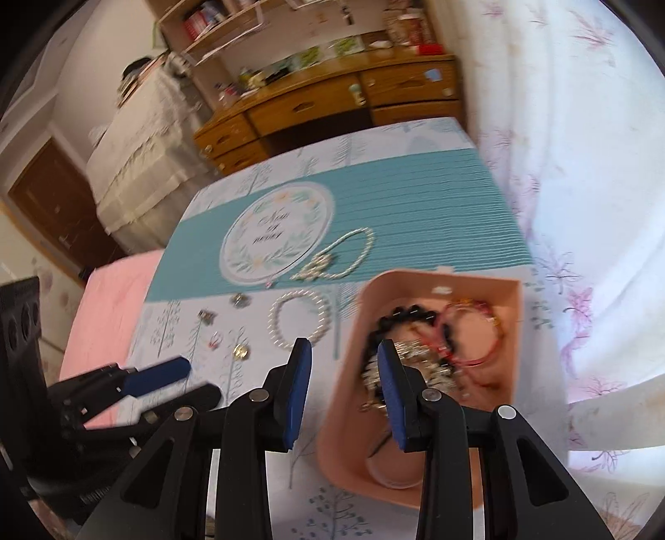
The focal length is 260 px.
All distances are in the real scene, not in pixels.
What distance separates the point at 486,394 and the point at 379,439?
0.093 metres

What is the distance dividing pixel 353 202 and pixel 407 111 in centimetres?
71.3

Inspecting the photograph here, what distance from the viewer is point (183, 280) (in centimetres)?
39.0

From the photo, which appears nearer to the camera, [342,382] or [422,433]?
[422,433]

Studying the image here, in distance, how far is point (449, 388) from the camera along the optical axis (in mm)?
167

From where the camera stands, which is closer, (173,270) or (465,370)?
(465,370)

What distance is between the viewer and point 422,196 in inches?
11.97

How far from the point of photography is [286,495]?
0.565 feet

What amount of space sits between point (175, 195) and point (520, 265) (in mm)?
1535

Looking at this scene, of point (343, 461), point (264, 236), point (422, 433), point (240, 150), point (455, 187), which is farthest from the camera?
point (240, 150)

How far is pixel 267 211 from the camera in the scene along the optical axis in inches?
15.65

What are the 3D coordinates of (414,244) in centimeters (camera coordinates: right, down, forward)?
(7.9, -4.5, 27.0)

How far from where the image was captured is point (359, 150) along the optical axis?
0.408 metres

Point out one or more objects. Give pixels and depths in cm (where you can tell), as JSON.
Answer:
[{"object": "red bangle", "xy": [470, 332]}, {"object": "wooden desk", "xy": [333, 104], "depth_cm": 78.5}, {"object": "pink jewelry box", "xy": [415, 491], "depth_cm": 14.0}, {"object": "black bead bracelet", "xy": [399, 318]}]

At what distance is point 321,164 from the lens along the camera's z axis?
423 millimetres

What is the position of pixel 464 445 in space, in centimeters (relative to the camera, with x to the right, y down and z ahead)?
(3.2, 4.3, 5.2)

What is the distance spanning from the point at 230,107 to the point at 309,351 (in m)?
1.368

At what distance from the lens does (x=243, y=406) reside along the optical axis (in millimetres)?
69
